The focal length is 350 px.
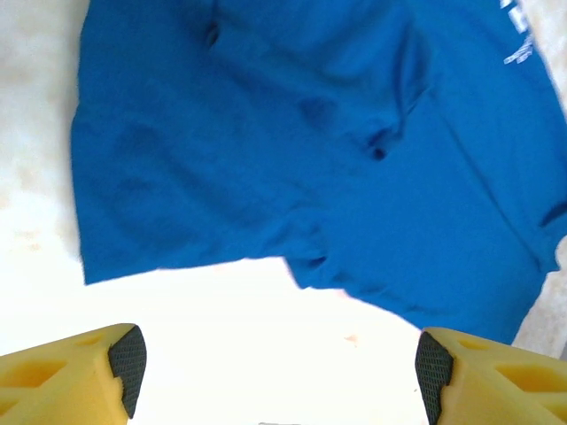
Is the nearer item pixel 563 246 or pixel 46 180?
pixel 46 180

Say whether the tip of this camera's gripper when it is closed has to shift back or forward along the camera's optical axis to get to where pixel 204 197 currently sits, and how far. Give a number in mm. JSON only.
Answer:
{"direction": "forward", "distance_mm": 107}

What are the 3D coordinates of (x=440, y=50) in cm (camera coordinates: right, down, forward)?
(13.3, -13.4, 28.0)

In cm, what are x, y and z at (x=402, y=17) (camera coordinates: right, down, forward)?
(9.1, -14.5, 25.2)

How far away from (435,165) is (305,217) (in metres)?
0.145

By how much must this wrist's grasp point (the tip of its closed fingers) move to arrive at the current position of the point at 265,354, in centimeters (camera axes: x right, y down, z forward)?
(-1.0, 7.1, 16.8)

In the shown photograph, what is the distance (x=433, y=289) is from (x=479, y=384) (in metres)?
0.319

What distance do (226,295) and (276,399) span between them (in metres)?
0.110

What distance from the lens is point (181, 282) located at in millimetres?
215

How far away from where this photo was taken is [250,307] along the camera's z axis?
0.246m

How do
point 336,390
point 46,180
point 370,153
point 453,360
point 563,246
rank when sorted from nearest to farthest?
1. point 453,360
2. point 46,180
3. point 370,153
4. point 336,390
5. point 563,246

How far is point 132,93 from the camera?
0.564ft

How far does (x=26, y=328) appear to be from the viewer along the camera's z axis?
0.576 feet

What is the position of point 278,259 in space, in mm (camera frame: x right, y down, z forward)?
(1, 32, 251)

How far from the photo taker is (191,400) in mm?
236

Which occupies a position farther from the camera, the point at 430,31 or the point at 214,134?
the point at 430,31

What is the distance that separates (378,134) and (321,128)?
0.180ft

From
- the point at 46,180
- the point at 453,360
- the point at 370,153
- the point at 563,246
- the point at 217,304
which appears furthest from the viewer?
the point at 563,246

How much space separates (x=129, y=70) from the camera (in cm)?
16.9

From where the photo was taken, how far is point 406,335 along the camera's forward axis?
0.355m

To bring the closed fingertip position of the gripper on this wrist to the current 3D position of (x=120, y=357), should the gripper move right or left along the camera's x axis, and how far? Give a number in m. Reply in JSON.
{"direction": "left", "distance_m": 0.038}

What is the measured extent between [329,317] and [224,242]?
0.127 meters

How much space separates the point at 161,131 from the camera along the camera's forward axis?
0.182 metres

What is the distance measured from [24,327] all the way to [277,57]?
202 millimetres

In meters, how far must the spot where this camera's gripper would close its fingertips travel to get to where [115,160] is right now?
0.129

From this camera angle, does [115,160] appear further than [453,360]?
Yes

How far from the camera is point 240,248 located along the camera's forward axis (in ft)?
0.720
